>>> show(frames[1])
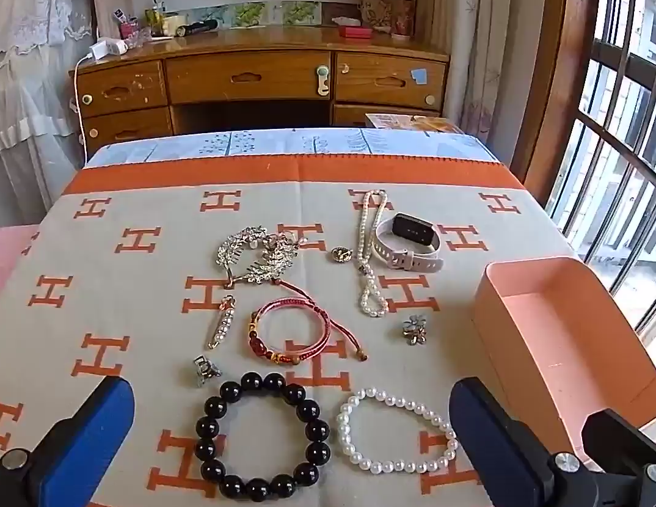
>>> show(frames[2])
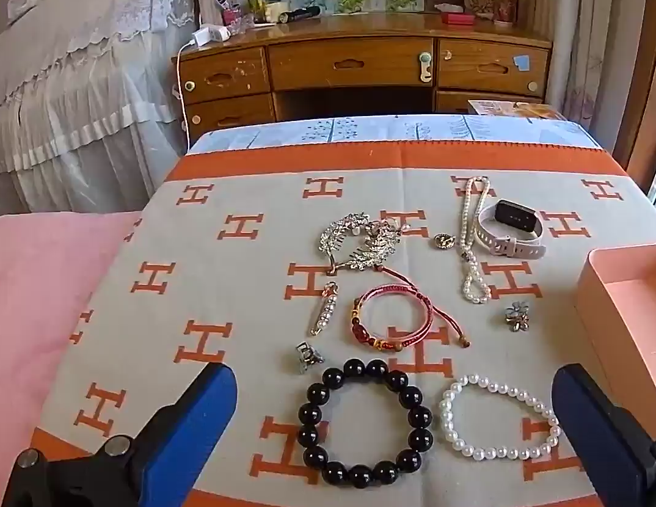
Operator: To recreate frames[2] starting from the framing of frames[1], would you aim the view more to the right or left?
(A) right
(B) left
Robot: B
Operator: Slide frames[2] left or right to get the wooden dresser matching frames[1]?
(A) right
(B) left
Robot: B
